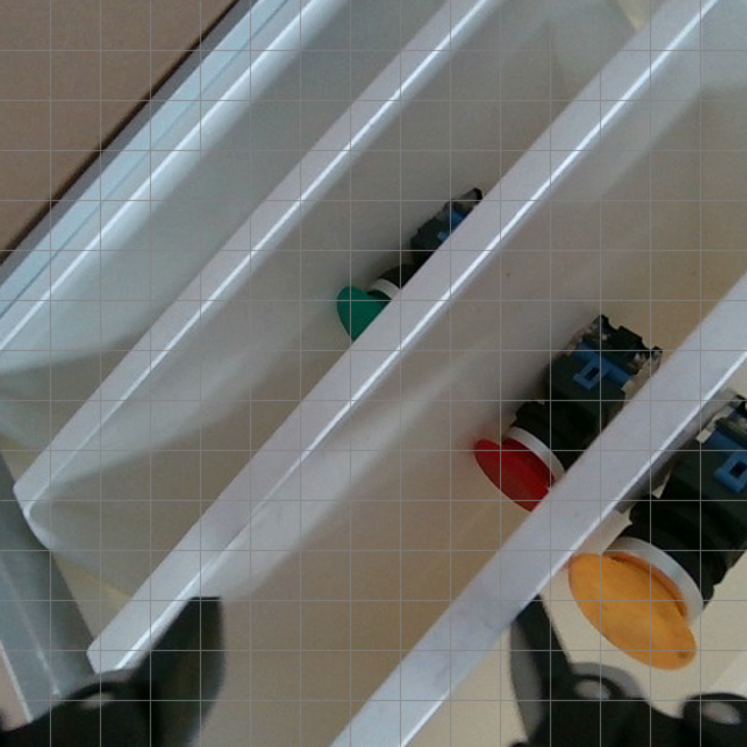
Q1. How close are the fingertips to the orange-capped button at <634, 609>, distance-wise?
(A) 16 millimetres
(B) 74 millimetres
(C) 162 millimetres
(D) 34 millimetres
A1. (B)

